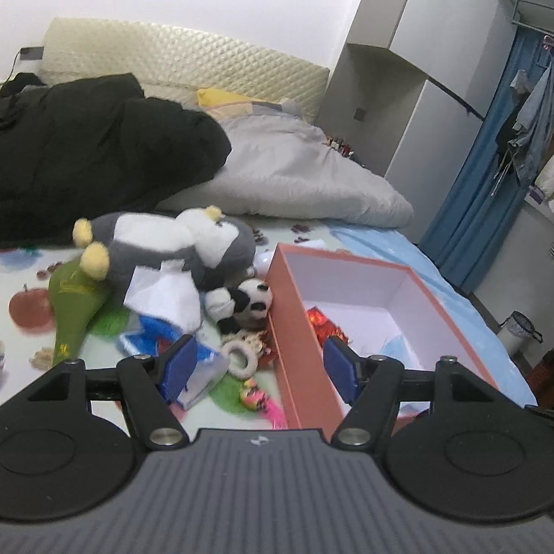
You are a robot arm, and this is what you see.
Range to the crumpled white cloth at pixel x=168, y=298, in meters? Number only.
0.43
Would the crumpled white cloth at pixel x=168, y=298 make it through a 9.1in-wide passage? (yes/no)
yes
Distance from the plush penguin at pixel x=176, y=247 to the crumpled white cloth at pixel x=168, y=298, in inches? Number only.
4
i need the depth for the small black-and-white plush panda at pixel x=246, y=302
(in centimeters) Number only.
50
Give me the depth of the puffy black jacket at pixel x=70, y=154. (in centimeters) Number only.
52
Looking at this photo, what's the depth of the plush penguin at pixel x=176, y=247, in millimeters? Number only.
495
